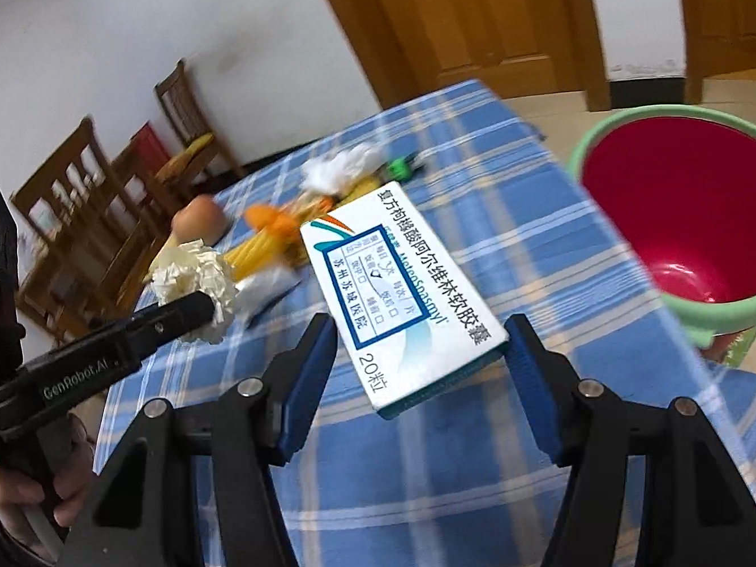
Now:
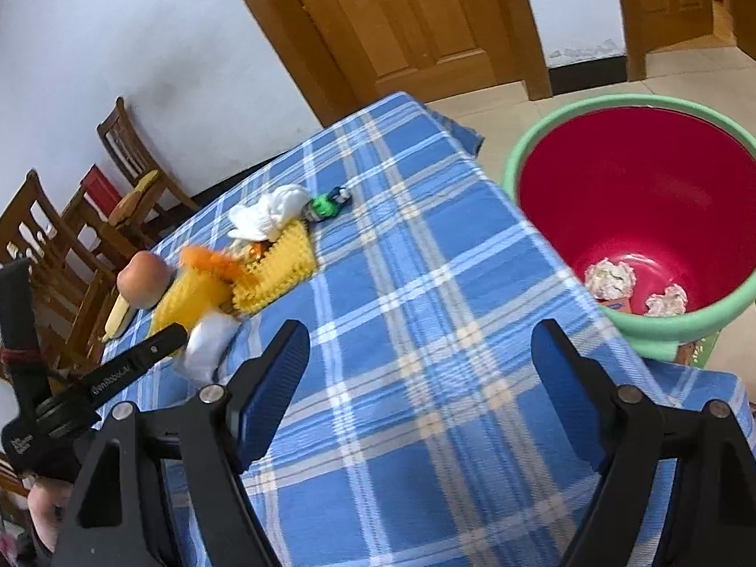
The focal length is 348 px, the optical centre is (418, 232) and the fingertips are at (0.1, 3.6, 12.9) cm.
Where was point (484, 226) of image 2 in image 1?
[551, 200]
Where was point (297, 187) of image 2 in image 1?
[375, 148]
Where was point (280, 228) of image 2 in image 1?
[354, 184]
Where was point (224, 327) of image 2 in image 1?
[277, 280]
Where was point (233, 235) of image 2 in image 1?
[304, 186]
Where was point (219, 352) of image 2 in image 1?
[267, 300]
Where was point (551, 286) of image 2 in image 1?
[610, 256]
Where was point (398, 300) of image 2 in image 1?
[466, 257]
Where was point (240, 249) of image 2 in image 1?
[308, 202]
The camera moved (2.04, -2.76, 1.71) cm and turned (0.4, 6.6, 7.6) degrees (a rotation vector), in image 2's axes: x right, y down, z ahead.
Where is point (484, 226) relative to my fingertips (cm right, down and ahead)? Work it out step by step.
Same point in image 1: (551, 200)
Lens distortion: small
Without the rotation = (551, 200) rotated by (-0.4, -6.6, -7.6) degrees = (502, 189)
Shift in y = 189 - 226 = -37 px
Pixels from centre = 189 - 232 = -43 px
Depth = (focal length · move down - pixels from centre · move ahead) / shift = (348 · (-2.76) - (-43) · 1.71) / (-37) = (-960.48 - (-73.53)) / (-37) = -886.95 / (-37) = 24.0 cm
Right of the camera = (x - centre x) · depth / focal length = (484 - 418) · 24.0 / 348 = 4.6 cm
Down from the camera = (y - centre y) · depth / focal length = (226 - 232) · 24.0 / 348 = -0.4 cm
From the fingertips = (right, down, depth) - fingertips = (4.6, -0.4, 24.0) - (0.1, 3.6, 12.9) = (4.5, -4.0, 11.1) cm
If I closed now, would that point be between the fingertips? no
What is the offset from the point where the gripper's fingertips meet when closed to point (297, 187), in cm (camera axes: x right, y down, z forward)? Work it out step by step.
Same point in image 1: (375, 148)
Lens distortion: small
Without the rotation = (375, 148) rotated by (-0.4, -6.6, -7.6) degrees = (323, 158)
Shift in y = 158 - 187 = -29 px
Pixels from centre = 158 - 232 = -74 px
Depth = (focal length · move down - pixels from centre · move ahead) / shift = (348 · (-2.76) - (-74) · 1.71) / (-29) = (-960.48 - (-126.54)) / (-29) = -833.94 / (-29) = 28.8 cm
Right of the camera ≈ -10.5 cm
Down from the camera ≈ -4.0 cm
From the fingertips = (right, down, depth) - fingertips = (-10.5, -4.0, 28.8) - (0.1, 3.6, 12.9) = (-10.6, -7.6, 15.9) cm
If I closed now, would that point be between the fingertips? no
